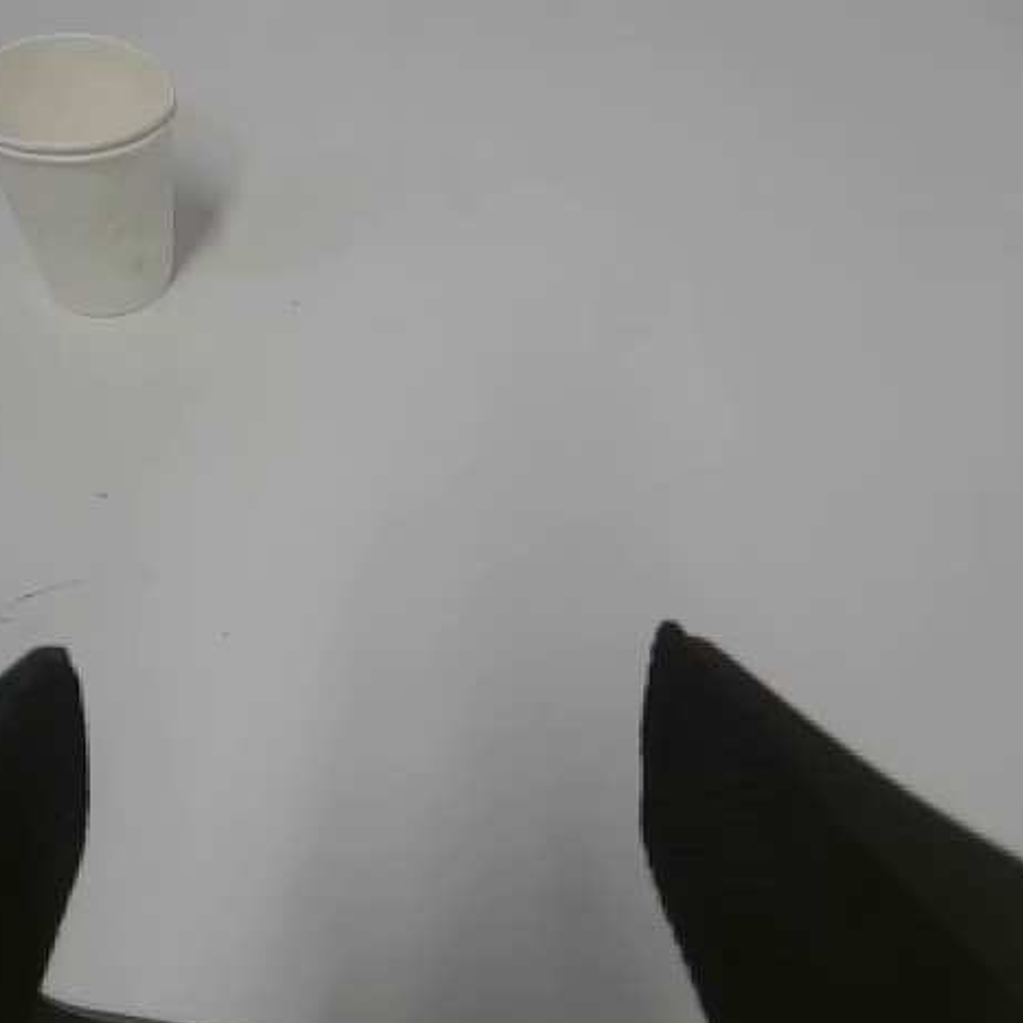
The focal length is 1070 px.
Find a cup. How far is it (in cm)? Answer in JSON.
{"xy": [75, 174], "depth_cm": 37.4}
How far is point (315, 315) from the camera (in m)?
0.457
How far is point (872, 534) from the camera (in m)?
0.399
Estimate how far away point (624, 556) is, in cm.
39.1
